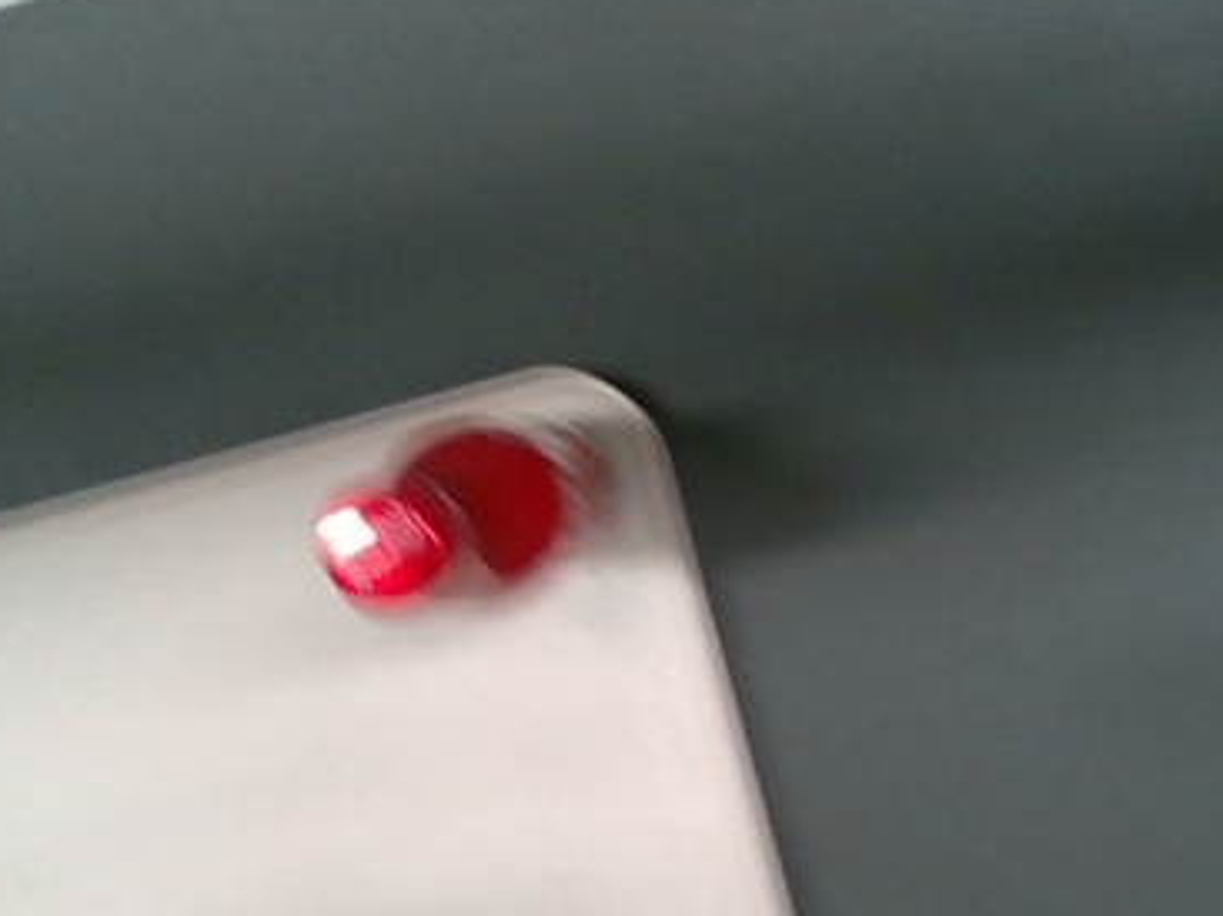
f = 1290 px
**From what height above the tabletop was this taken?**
Approx. 44.6 centimeters

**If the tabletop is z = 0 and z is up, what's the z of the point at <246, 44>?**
Approx. 0.0 centimeters

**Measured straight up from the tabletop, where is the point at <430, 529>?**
Approx. 16.7 centimeters

